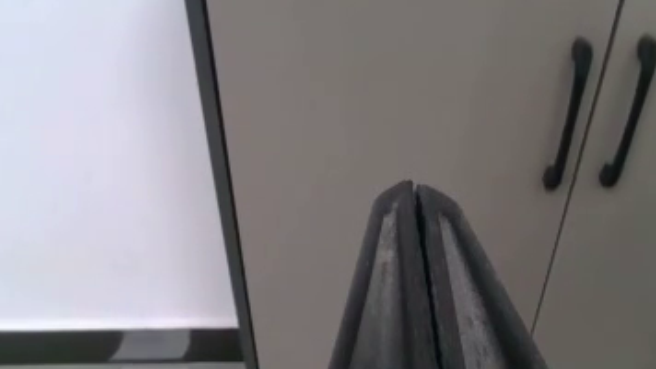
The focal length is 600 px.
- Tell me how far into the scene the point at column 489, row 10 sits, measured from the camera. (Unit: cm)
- It's roughly 32.8 centimetres from the lens.
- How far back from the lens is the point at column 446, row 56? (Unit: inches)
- Roughly 13.5 inches from the viewpoint.
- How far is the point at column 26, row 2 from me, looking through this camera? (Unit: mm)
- Roughly 523 millimetres.
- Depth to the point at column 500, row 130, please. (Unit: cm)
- It's 37.0 centimetres away.
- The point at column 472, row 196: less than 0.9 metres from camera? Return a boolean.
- true
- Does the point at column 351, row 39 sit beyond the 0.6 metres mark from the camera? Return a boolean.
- false
